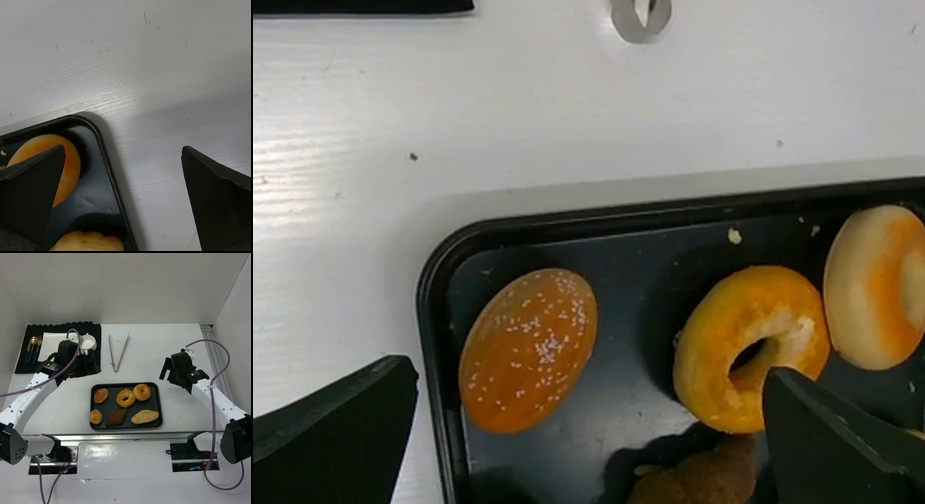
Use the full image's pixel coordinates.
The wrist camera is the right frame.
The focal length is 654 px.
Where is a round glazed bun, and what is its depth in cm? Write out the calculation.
Location: (879, 285)
Edge pixels: (878, 206), (878, 370)
Apparent size = 370 - 206 = 164 px
True size ≈ 9.1 cm
Distance from the camera = focal length × true size / apparent size = 654 × 9.1 / 164 = 36.3 cm
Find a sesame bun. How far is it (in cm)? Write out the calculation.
Location: (529, 349)
Edge pixels: (487, 430), (567, 268)
Apparent size = √((567 - 487)² + (430 - 268)²) = 181 px
True size ≈ 8.3 cm
Distance from the camera = focal length × true size / apparent size = 654 × 8.3 / 181 = 30.0 cm
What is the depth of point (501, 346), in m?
0.287
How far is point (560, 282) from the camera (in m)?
0.299
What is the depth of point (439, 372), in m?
0.297
